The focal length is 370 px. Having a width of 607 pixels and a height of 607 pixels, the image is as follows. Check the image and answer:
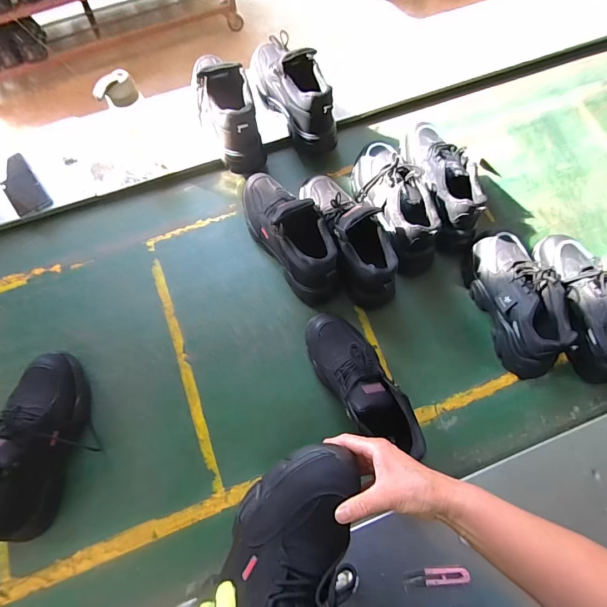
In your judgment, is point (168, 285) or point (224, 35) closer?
point (168, 285)

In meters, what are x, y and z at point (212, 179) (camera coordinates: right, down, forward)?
(-0.213, -0.288, 0.863)

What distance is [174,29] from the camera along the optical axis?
6.714 ft

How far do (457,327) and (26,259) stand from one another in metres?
0.941

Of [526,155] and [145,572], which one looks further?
[526,155]

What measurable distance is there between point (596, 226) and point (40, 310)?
1.240 m

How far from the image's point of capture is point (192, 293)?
775mm

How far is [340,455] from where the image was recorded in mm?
425

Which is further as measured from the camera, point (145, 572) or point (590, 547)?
point (145, 572)

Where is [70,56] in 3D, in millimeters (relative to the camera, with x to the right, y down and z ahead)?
(-1222, -1298, 1946)

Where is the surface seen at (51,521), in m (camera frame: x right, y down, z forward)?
(-0.430, 0.372, 0.634)

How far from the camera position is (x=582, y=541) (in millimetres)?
335

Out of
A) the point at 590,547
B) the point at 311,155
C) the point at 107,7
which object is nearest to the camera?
the point at 590,547

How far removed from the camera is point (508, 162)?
92.1cm

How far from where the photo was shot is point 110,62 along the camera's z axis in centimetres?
203.3

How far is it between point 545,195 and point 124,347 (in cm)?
100.7

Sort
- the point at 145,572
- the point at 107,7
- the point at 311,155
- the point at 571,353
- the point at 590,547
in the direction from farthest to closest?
the point at 107,7 > the point at 311,155 > the point at 571,353 > the point at 145,572 > the point at 590,547

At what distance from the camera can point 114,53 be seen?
2.023 meters

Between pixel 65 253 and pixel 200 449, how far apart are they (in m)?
0.531

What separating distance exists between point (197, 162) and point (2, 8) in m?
1.604

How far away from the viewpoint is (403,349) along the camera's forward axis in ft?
2.507

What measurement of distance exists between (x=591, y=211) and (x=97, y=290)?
1.134 m

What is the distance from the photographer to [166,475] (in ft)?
2.206
